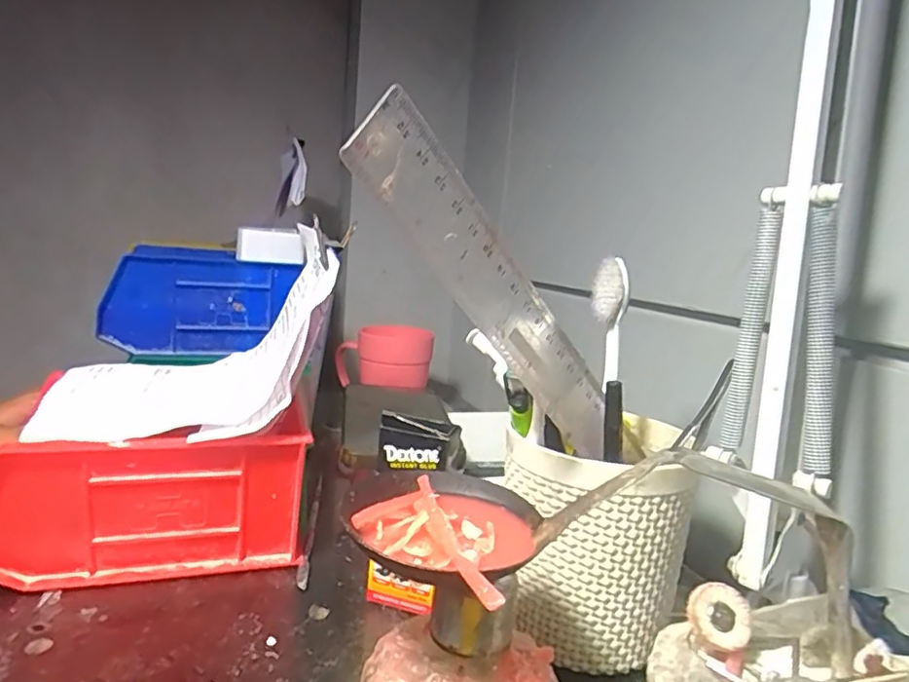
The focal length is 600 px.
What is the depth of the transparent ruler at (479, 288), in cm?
22.0
